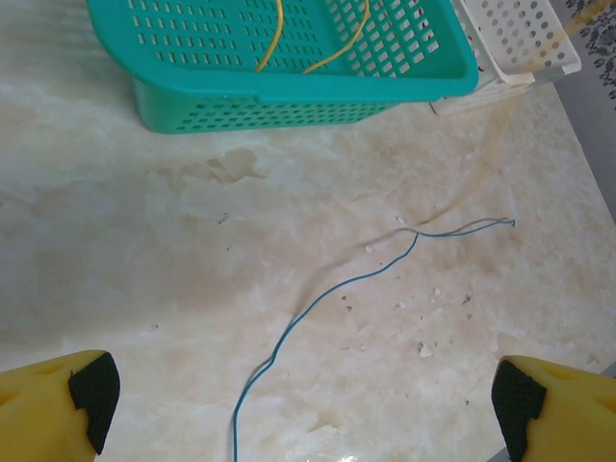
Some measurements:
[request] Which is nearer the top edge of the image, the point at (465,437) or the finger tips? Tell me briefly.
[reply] The finger tips are closer to the top edge than the point at (465,437).
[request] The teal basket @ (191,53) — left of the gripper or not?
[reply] Yep.
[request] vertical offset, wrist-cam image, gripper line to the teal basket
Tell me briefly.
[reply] You need 7.0 centimeters up.
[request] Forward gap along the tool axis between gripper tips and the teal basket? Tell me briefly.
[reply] 24.9 centimeters from the fingertips.
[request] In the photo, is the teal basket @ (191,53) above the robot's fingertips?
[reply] Yep.
